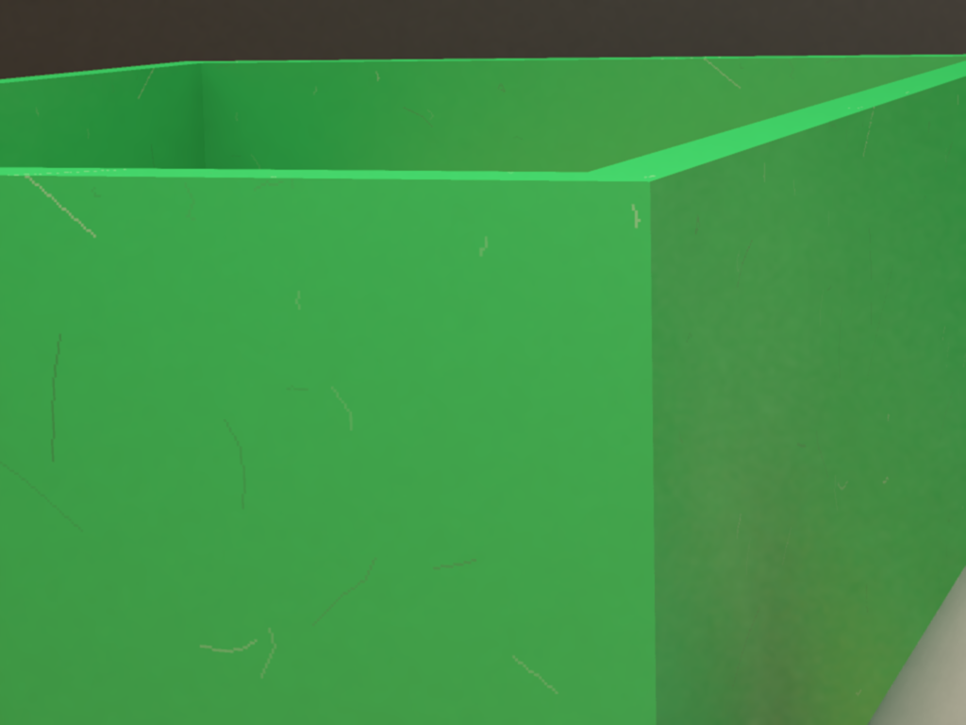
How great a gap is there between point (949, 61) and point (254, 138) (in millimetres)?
212

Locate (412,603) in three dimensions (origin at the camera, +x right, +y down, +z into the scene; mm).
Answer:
(-9, 32, 316)

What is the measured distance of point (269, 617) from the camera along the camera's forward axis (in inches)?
12.73

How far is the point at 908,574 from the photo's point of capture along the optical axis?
0.487 m

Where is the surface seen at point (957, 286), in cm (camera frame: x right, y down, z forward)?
(10.8, -1.7, 53.5)

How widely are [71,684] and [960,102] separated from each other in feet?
0.907

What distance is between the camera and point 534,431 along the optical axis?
0.305 m

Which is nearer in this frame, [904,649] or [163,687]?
[163,687]

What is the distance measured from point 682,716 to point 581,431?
0.044 metres

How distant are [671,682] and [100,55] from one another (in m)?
0.777

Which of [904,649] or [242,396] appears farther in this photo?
[904,649]

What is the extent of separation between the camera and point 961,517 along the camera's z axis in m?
0.554

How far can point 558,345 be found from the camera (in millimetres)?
302

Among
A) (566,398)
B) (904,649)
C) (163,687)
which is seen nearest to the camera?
(566,398)

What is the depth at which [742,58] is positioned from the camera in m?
0.663

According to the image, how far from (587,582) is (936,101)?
225mm

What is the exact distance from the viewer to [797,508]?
1.257 ft

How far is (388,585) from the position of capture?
316 mm

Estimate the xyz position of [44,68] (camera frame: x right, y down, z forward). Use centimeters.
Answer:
(-19.5, -13.1, 104.9)

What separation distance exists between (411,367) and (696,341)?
0.130ft

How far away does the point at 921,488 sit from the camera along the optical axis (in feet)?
1.633

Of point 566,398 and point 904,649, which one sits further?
point 904,649

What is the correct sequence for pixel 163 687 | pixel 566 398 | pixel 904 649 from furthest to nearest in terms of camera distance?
1. pixel 904 649
2. pixel 163 687
3. pixel 566 398
